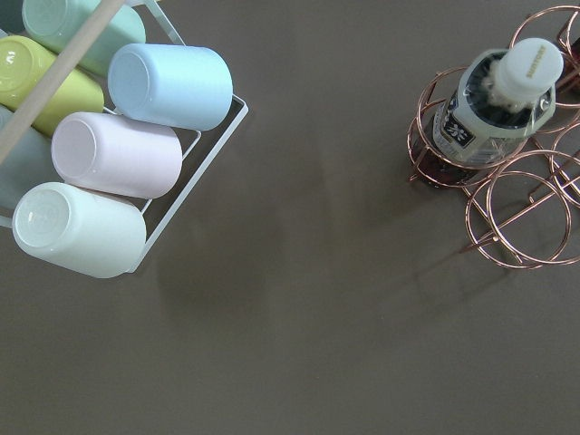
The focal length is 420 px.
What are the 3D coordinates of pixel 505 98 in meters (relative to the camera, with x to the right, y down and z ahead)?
(0.127, -0.072, 0.250)

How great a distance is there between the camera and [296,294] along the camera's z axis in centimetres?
43.8

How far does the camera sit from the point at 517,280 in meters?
0.41

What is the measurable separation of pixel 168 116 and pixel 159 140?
0.02 metres

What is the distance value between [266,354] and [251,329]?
1.18 inches

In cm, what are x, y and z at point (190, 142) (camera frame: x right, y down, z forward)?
(-11.4, -8.8, 48.1)

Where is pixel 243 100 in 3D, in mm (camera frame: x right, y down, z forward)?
(-54, -137, 484)

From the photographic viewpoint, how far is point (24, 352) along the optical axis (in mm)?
467

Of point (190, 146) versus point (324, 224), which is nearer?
point (324, 224)

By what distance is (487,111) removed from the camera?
0.26 metres

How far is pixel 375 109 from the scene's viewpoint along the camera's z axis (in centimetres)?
46.1

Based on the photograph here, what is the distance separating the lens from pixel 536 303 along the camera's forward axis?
1.331 feet

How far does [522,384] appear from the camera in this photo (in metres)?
0.40

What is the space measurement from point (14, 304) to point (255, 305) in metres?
0.28

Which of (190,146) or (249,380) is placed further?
(190,146)

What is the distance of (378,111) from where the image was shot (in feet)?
1.51

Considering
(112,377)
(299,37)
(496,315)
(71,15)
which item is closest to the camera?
(71,15)

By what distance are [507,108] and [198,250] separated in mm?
326

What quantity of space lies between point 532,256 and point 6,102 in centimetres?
49.0

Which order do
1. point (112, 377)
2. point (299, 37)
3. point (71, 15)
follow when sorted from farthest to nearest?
1. point (299, 37)
2. point (112, 377)
3. point (71, 15)

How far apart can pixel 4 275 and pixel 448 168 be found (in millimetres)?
494

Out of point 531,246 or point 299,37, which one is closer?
point 531,246

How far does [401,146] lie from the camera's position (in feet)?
1.48
